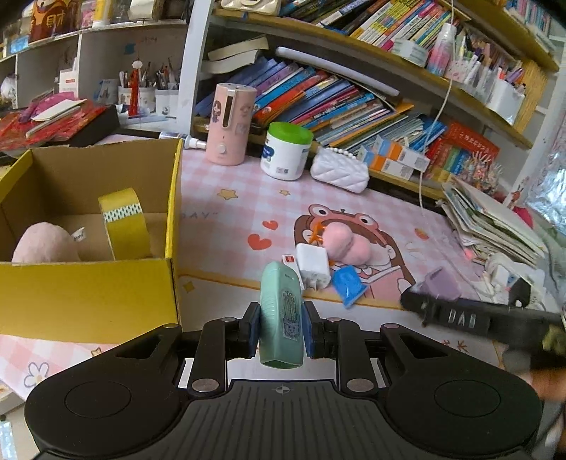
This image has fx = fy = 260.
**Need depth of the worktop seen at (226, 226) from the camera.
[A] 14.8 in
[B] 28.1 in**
A

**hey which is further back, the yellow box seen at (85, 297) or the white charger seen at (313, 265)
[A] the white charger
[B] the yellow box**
A

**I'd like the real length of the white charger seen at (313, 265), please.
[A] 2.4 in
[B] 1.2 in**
A

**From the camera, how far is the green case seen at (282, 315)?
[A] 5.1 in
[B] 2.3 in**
A

